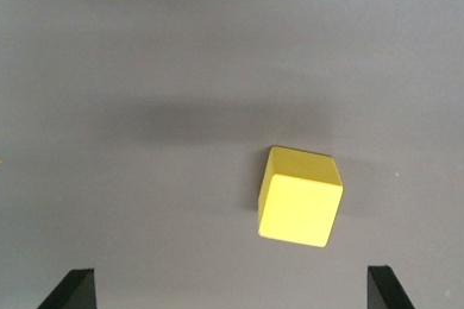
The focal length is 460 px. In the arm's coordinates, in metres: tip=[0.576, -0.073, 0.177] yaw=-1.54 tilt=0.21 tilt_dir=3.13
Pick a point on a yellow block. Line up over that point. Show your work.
Yellow block: at (300, 195)
Where the gripper would land: (247, 106)
Gap right in the picture ≈ 0.037 m
Gap up in the picture ≈ -0.048 m
Picture right, in the arm's axes = (cos(yaw), sin(yaw)) = (cos(-1.54), sin(-1.54)) = (0.031, -1.000)
Picture up, in the arm's axes = (-sin(yaw), cos(yaw)) = (1.000, 0.031)
Move = gap right × picture right + gap up × picture up = 0.037 × (0.031, -1.000) + (-0.048) × (1.000, 0.031) = (-0.047, -0.038) m
New position = tip + move = (0.576, -0.073) + (-0.047, -0.038) = (0.529, -0.111) m
Distance to move = √((-0.047)² + (-0.038)²) = 0.060 m
Lined up already (within 0.02 m)? 0.060 ≥ 0.02, so no
